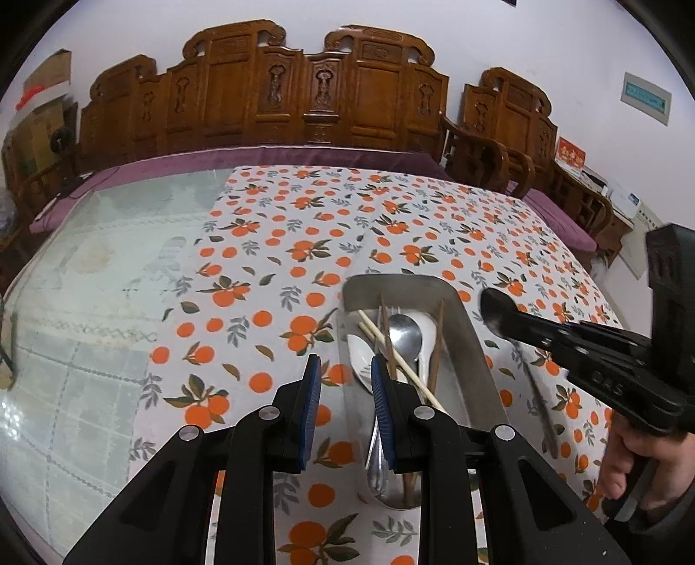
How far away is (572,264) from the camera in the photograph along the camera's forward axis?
0.47 meters

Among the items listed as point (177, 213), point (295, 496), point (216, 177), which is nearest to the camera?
point (295, 496)

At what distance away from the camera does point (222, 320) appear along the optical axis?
0.877ft

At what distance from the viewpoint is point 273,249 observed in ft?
1.17

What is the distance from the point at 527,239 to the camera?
496mm

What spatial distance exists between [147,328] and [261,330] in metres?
0.14

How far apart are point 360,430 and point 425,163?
3.789 feet

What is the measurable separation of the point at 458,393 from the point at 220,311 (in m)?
0.27

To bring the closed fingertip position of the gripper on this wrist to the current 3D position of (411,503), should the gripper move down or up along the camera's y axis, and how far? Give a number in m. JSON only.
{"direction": "down", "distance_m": 0.102}

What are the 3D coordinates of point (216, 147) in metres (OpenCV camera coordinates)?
(-0.624, -0.709, 1.019)

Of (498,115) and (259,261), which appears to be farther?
(498,115)

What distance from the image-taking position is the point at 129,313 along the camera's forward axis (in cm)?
25.7

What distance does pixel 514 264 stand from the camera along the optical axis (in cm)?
41.5

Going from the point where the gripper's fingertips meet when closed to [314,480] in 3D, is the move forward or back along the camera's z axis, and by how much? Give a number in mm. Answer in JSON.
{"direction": "forward", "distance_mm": 44}

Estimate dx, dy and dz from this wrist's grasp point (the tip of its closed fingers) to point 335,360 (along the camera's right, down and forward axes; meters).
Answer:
(-0.010, 0.028, 0.123)

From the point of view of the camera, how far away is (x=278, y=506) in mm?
154

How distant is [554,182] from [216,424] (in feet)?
6.06

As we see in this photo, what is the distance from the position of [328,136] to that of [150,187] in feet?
2.77

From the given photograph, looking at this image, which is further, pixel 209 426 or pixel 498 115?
pixel 498 115

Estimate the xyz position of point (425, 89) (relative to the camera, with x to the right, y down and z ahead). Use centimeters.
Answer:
(37.7, -99.2, 95.9)

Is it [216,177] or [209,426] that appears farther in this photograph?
[216,177]

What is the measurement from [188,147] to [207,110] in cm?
20.8

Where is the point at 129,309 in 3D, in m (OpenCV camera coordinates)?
(-0.280, 0.018, 0.260)

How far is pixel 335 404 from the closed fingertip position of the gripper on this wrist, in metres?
0.11

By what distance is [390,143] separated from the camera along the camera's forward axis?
1.10 meters

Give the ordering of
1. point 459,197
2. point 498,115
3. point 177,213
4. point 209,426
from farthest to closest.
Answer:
point 498,115 → point 459,197 → point 177,213 → point 209,426

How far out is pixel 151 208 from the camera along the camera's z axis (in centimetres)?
42.3
